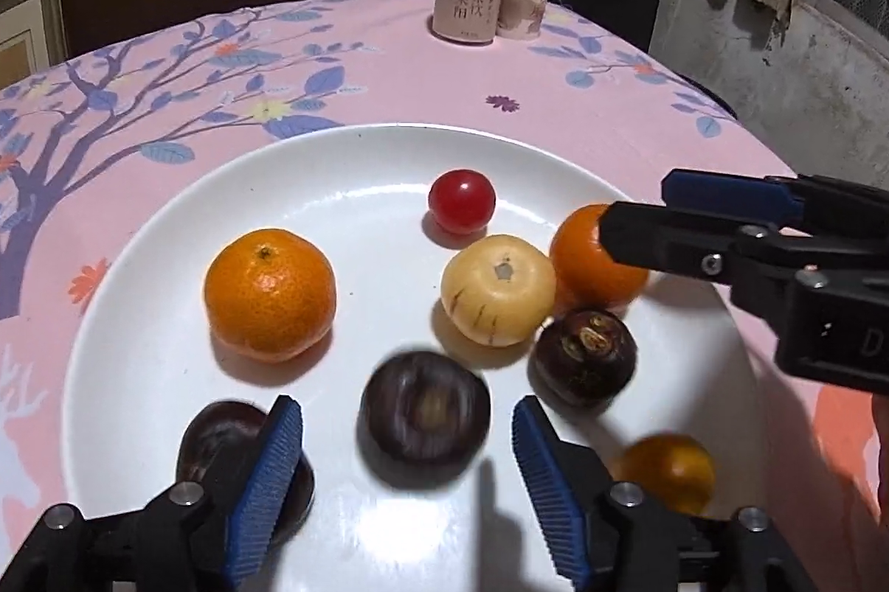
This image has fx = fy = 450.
[INFO] which farther the small orange fruit at (590,279) vs the dark wrinkled fruit at (426,408): the small orange fruit
[INFO] the pale fruit at (496,285) range from camera: 6 in
